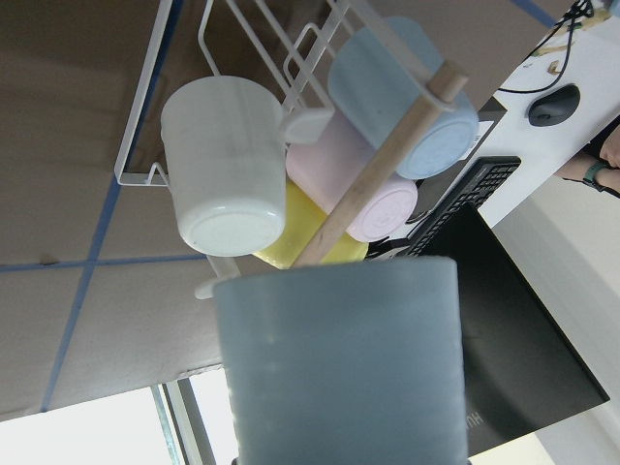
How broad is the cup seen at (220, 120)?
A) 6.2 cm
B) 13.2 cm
A) 6.2 cm
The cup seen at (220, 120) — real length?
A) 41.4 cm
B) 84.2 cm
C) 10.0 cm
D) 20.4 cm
C) 10.0 cm
